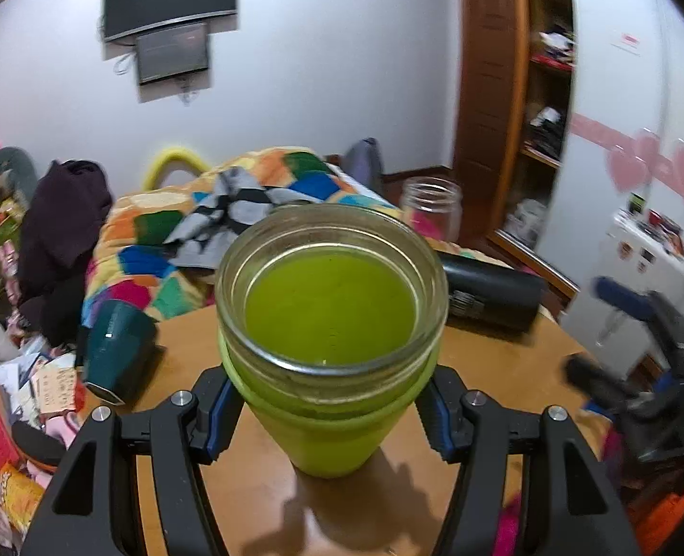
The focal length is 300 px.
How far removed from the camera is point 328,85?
5.202 ft

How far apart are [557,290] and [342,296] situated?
1617mm

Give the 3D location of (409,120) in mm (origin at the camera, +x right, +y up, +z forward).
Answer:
(542, 1231, 2048)

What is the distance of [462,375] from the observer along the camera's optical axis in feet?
0.801

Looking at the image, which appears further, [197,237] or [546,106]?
[546,106]

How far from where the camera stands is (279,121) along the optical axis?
158.2 centimetres

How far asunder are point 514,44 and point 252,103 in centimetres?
190.9

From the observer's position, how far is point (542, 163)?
4.458 ft

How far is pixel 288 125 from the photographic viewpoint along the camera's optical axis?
163.0cm

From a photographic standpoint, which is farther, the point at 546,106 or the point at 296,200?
the point at 546,106

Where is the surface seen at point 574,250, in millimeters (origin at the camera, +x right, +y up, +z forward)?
(1151, 121, 1115)

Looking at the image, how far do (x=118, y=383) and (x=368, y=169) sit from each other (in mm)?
1810

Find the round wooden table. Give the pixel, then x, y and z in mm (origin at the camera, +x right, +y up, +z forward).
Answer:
(243,506), at (-67, -163, 153)

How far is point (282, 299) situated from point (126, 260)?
25.71 inches

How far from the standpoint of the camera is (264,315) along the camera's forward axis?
0.095 metres

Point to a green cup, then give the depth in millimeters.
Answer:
(330, 415), 70 millimeters

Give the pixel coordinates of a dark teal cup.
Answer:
(117, 351)

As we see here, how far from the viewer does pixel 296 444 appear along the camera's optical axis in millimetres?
90

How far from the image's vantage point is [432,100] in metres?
2.036

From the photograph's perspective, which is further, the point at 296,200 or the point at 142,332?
the point at 296,200
